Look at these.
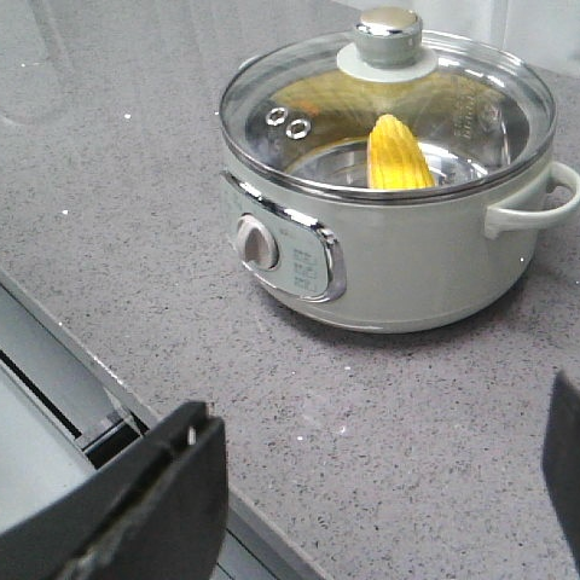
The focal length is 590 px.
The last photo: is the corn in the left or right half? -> right
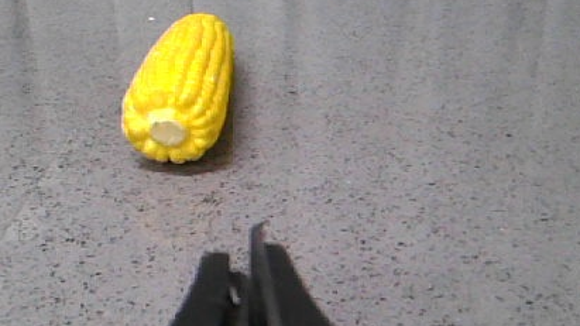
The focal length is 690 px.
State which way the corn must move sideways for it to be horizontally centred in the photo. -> right
